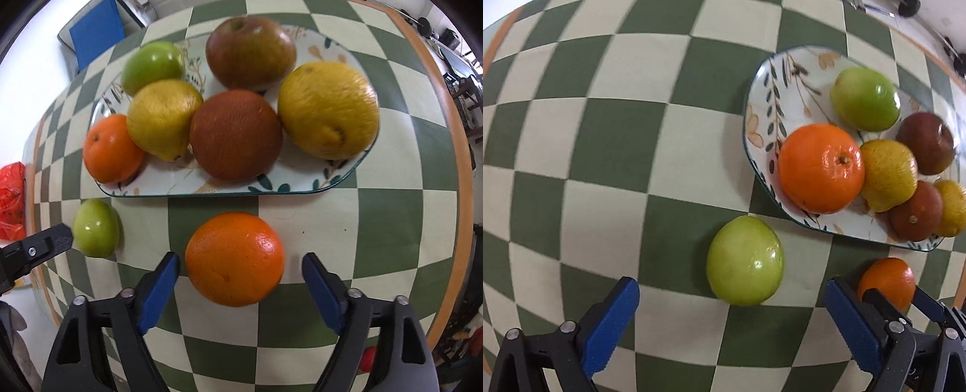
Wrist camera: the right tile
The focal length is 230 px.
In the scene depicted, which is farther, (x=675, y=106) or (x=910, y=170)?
(x=675, y=106)

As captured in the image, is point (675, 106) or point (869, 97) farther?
point (675, 106)

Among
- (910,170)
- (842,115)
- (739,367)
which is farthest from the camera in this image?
(739,367)

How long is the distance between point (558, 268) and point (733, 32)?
0.28 m

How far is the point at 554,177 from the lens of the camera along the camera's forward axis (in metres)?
0.16

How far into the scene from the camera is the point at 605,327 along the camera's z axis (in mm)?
72

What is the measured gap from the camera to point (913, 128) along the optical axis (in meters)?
0.15

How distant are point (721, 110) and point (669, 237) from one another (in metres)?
0.11

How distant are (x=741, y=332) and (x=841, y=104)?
0.21 m

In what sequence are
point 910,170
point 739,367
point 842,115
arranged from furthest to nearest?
point 739,367
point 842,115
point 910,170

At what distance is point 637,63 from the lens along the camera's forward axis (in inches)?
6.72

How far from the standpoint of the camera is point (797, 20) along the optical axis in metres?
0.18

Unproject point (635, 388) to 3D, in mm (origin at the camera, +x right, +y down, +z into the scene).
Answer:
(-98, 204, 167)

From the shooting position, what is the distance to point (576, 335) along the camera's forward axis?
59 millimetres

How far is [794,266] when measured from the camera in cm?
18.0

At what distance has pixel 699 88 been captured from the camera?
0.17m

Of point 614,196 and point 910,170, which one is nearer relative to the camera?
point 910,170

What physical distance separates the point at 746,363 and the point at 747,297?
106 mm

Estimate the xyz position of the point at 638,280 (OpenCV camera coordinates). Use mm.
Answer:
(-72, 69, 170)

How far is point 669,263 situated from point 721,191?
7.1cm

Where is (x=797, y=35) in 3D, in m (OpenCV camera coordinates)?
(0.073, -0.166, 0.183)

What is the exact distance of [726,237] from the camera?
0.14 m

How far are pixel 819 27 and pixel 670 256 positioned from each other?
0.28 meters
